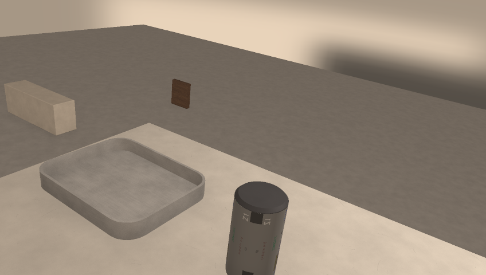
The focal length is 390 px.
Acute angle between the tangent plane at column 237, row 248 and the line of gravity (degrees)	0
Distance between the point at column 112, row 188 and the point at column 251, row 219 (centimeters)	30.3
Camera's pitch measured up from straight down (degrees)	65
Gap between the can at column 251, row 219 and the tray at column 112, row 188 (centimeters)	12.0
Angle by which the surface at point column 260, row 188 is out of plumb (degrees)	90
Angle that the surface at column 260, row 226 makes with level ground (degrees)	90
